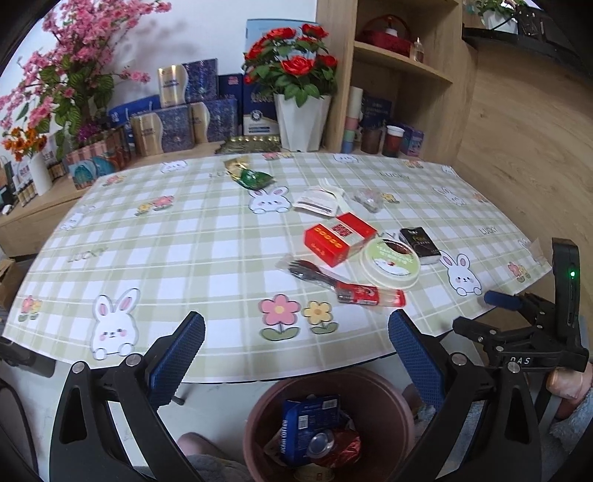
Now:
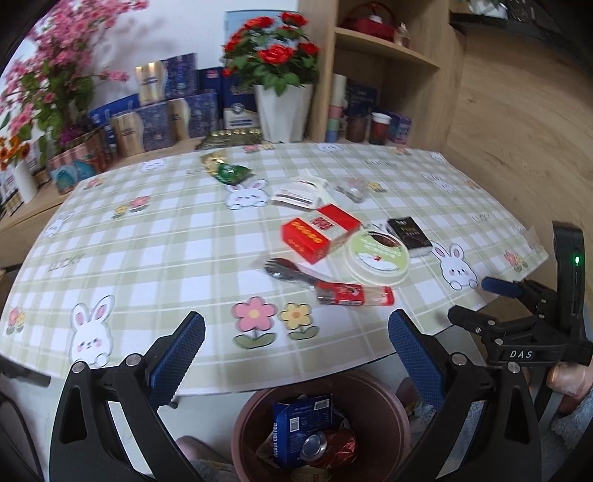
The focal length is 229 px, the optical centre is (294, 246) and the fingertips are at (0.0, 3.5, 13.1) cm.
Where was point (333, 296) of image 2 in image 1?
[352, 296]
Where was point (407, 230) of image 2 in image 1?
[418, 240]
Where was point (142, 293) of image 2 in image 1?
[169, 287]
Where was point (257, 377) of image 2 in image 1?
[282, 367]
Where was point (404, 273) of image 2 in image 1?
[414, 278]
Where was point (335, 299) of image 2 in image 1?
[353, 298]
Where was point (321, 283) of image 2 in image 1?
[341, 284]
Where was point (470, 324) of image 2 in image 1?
[473, 333]
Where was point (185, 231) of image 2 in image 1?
[211, 231]
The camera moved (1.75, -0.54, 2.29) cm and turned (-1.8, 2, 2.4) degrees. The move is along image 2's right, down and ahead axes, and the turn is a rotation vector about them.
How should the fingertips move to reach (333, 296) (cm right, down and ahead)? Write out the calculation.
Match in image 1: (352, 296)
Lens distortion: too large to triangulate
Depth by eye ≈ 21.2 cm
Right of the camera ≈ 3.7 cm
Down from the camera ≈ 4.8 cm
From the fingertips = (right, down, depth) − fingertips = (3.7, 4.8, 21.2) − (0.0, 3.5, 13.1) = (3.7, 1.3, 8.1) cm
Between the fingers? no
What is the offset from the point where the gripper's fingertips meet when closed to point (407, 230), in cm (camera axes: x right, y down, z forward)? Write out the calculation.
Match in image 1: (418, 240)
Lens distortion: too large to triangulate
Depth by eye ≈ 28.9 cm
Right of the camera ≈ 15.5 cm
Down from the camera ≈ -2.2 cm
From the fingertips = (right, down, depth) − fingertips = (15.5, -2.2, 28.9) − (0.0, 3.5, 13.1) = (15.5, -5.7, 15.8) cm
Between the fingers? no
